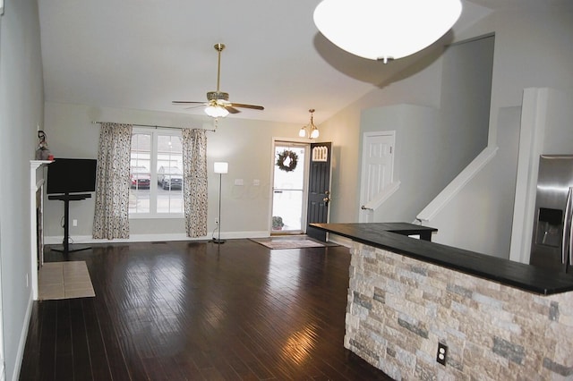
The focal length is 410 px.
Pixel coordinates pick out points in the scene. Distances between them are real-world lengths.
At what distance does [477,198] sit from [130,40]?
4989 mm

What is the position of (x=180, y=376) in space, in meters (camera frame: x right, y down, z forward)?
(-0.77, 1.35, 2.97)

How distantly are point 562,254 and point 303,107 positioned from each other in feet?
17.6

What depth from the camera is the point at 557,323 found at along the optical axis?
2.05 m

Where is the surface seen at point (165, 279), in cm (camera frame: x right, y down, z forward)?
(-161, 118, 542)

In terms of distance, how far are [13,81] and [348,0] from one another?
2.55m

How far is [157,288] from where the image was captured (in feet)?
16.5

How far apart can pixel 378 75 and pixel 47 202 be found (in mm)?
6125

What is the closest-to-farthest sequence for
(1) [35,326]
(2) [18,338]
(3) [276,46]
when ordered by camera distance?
(2) [18,338] < (1) [35,326] < (3) [276,46]

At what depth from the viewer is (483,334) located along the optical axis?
94.8 inches

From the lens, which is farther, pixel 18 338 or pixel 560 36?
pixel 560 36

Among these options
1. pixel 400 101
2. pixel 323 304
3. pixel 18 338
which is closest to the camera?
pixel 18 338

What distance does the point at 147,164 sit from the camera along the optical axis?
25.9 feet

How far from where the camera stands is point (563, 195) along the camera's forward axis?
403 centimetres

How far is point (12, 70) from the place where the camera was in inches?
109

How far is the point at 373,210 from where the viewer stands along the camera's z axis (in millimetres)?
5805

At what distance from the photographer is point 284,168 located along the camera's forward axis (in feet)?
30.2

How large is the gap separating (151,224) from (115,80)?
9.41ft

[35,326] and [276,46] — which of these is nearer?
[35,326]

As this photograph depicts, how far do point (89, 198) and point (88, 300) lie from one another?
346cm

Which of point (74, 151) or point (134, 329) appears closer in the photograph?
point (134, 329)

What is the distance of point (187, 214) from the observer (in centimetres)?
818

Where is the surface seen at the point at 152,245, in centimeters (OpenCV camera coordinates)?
(-248, 102, 754)
